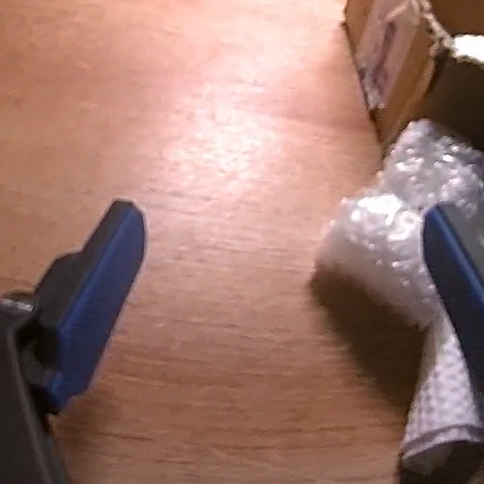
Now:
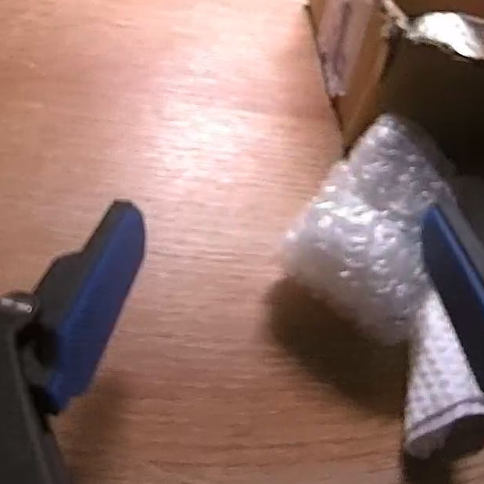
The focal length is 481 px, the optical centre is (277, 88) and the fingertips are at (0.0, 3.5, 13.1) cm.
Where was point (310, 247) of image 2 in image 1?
[354, 247]
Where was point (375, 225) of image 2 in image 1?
[411, 225]
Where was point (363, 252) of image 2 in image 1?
[400, 251]
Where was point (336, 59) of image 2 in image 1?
[377, 74]
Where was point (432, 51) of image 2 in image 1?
[474, 69]
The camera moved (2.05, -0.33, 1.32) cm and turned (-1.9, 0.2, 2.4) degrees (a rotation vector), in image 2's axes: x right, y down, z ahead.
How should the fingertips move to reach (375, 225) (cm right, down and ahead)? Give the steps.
In image 1: (411, 225)
Lens distortion: too large to triangulate
Depth by eye ≈ 14.4 cm
Right of the camera ≈ 3.1 cm
Down from the camera ≈ 4.3 cm
Offset = (right, down, depth) - fingertips = (3.1, 4.3, 14.4) - (0.0, 3.5, 13.1) = (3.1, 0.8, 1.3) cm
Between the fingers? maybe
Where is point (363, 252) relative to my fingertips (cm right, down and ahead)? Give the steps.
In image 1: (400, 251)
Lens distortion: too large to triangulate
Depth by eye ≈ 13.7 cm
Right of the camera ≈ 2.6 cm
Down from the camera ≈ 4.9 cm
Offset = (right, down, depth) - fingertips = (2.6, 4.9, 13.7) - (0.0, 3.5, 13.1) = (2.6, 1.4, 0.6) cm
Between the fingers? maybe
